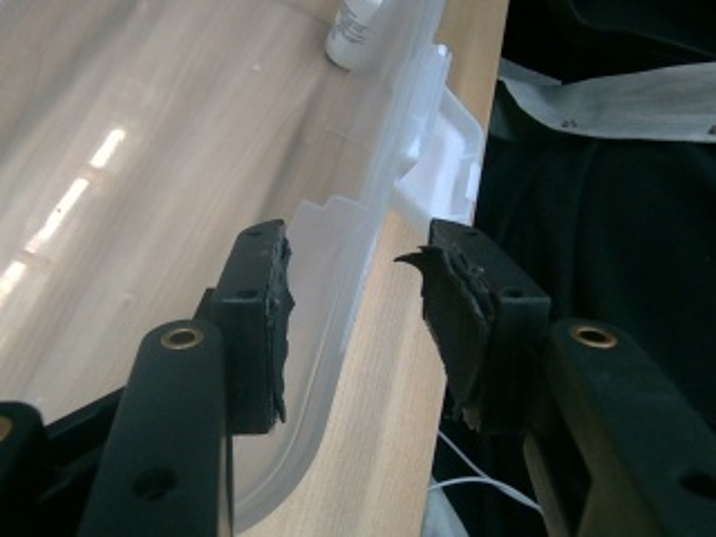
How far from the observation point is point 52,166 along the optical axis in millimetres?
219

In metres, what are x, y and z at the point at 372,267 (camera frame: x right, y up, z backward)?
(0.007, 0.001, -0.261)

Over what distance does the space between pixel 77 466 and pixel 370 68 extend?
1.015 feet

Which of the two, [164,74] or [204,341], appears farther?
[164,74]

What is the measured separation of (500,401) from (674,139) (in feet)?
0.992

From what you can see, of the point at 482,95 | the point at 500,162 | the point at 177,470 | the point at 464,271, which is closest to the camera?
the point at 177,470

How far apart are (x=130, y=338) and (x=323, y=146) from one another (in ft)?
0.498

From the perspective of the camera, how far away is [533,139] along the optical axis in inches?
16.00

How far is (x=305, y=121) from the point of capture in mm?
287

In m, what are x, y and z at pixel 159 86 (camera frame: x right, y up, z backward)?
(-0.110, 0.101, -0.260)

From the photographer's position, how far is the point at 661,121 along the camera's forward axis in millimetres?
336

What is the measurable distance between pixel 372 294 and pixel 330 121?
0.112m

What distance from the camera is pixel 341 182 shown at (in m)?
0.277

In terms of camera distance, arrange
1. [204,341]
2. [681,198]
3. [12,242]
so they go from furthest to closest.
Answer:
[681,198]
[12,242]
[204,341]

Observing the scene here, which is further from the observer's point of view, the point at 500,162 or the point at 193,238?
the point at 500,162

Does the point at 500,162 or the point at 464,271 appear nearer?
the point at 464,271

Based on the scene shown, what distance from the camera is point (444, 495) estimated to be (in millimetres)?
276

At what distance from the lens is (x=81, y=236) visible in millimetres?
211

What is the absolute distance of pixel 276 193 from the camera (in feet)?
0.851

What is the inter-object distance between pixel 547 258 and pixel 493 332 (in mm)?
231

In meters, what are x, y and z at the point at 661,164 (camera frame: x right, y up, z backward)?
(0.182, 0.063, -0.305)

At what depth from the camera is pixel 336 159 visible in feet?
0.929

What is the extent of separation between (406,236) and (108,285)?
0.157 m
